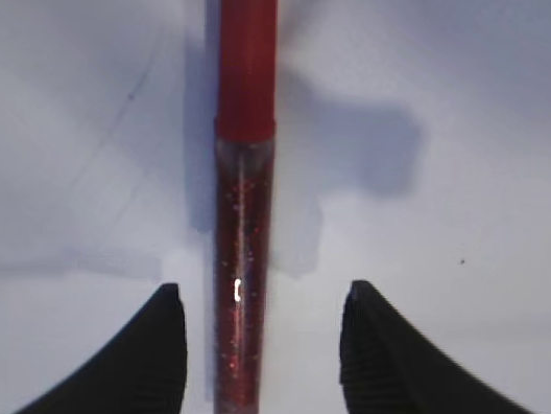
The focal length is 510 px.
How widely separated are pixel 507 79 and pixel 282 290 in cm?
8.1

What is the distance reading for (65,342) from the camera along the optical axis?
0.155m

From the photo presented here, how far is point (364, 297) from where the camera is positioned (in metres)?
0.108

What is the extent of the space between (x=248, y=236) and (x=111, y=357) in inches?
1.95

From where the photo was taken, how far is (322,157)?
0.421 ft

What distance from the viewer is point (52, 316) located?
0.493ft

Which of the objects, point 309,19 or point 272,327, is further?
point 272,327

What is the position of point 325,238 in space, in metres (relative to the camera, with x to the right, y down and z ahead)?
(0.014, 0.009, 0.141)

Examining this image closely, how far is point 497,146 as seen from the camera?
5.09 inches

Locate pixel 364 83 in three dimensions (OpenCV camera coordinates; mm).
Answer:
(21, -29, 119)

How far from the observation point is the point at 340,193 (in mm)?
134

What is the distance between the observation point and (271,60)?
10.7 centimetres

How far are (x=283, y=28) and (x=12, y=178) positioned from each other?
0.076 metres

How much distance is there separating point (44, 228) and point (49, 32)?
0.052 m

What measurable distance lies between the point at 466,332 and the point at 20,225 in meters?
0.134

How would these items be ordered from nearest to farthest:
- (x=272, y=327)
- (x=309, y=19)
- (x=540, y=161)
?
(x=309, y=19) < (x=540, y=161) < (x=272, y=327)

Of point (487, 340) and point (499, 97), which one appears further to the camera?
point (487, 340)

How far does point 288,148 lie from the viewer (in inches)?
4.99

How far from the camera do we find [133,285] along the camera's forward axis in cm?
14.6

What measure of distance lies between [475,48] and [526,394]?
124 mm

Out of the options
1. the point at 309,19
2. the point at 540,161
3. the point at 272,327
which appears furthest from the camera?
the point at 272,327

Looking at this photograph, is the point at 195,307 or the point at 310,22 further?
the point at 195,307

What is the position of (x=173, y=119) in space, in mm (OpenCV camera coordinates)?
(-24, -21, 121)
